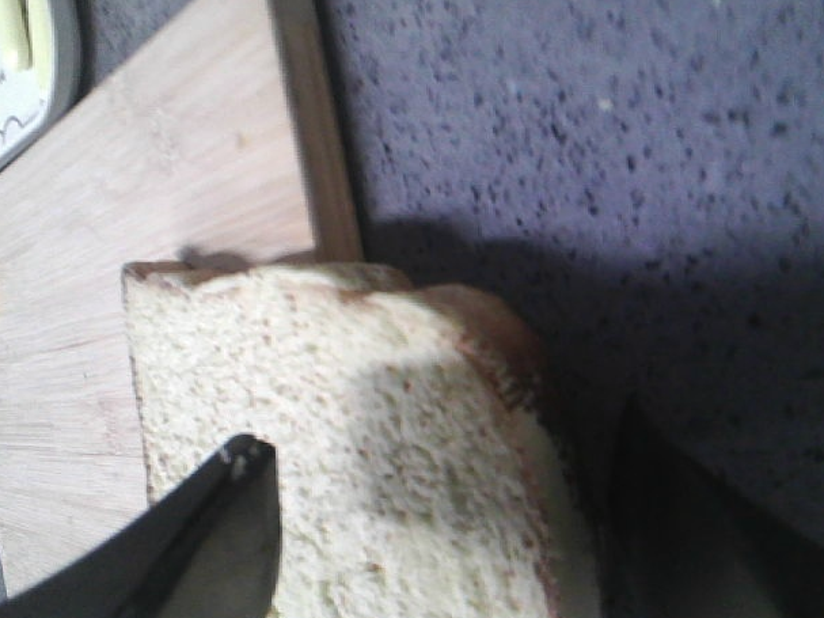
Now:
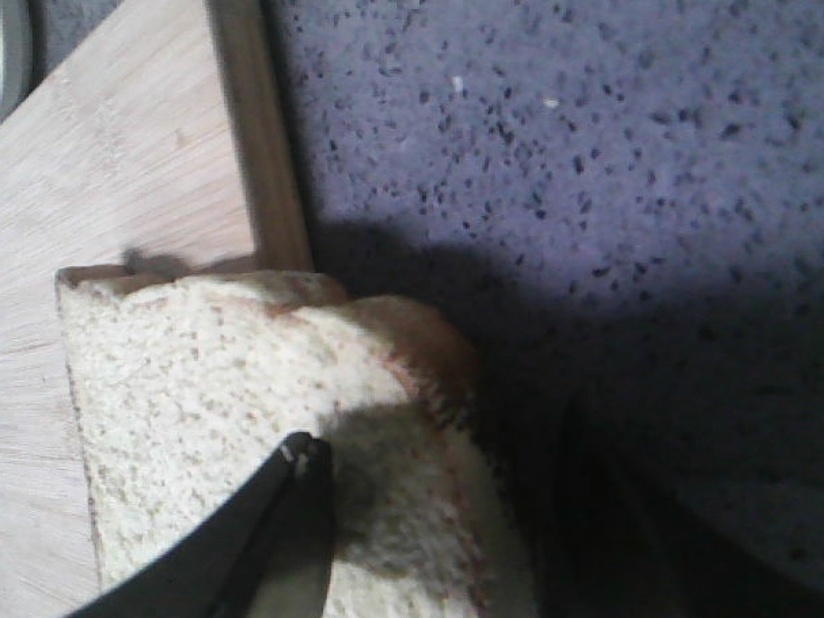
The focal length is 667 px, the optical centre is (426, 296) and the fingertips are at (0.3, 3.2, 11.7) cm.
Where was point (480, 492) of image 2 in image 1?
[547, 472]
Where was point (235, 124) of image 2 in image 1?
[296, 126]
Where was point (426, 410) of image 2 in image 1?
[496, 391]
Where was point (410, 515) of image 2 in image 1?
[478, 494]
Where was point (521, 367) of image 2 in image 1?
[573, 357]
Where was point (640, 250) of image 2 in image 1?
[691, 243]
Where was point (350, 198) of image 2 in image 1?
[403, 199]
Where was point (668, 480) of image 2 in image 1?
[718, 461]
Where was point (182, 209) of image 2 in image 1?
[240, 208]
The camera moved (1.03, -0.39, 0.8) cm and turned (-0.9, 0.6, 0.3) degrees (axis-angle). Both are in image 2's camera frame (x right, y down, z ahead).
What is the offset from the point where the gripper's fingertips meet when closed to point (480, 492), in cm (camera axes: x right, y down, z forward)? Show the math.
Match in image 1: (547, 472)
Lens distortion: small
Without the rotation = (547, 472) rotated by (0.9, -0.6, -0.3) degrees = (540, 460)
Shift in x = 540 − 480 = 60 px
Pixels from centre = 540 − 426 = 114 px
Depth = (focal length × move right − pixels from centre × move ahead) / shift = (667 × 1.03 − 114 × 0.8) / 60 = (687.01 − 91.2) / 60 = 595.81 / 60 = 9.9 cm
Right of the camera = (x − centre x) × depth / focal length = (480 − 426) × 9.9 / 667 = 0.8 cm
Down from the camera = (y − centre y) × depth / focal length = (492 − 296) × 9.9 / 667 = 2.9 cm
Offset = (right, down, depth) − fingertips = (0.8, 2.9, 9.9) − (0.3, 3.2, 11.7) = (0.5, -0.3, -1.8) cm
Between the fingers? yes
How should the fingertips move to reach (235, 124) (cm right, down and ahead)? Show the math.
Match in image 1: (296, 126)
Lens distortion: small
Without the rotation = (296, 126) rotated by (0.9, -0.6, -0.3) degrees = (287, 115)
Shift in x = 287 − 235 = 52 px
Pixels from centre = 287 − 426 = -139 px
Depth = (focal length × move right − pixels from centre × move ahead) / shift = (667 × 1.03 − (-139) × 0.8) / 52 = (687.01 − (-111.2)) / 52 = 798.21 / 52 = 15.4 cm
Right of the camera = (x − centre x) × depth / focal length = (235 − 426) × 15.4 / 667 = -4.4 cm
Down from the camera = (y − centre y) × depth / focal length = (124 − 296) × 15.4 / 667 = -4.0 cm
Offset = (right, down, depth) − fingertips = (-4.4, -4.0, 15.4) − (0.3, 3.2, 11.7) = (-4.7, -7.2, 3.7) cm
Between the fingers? no
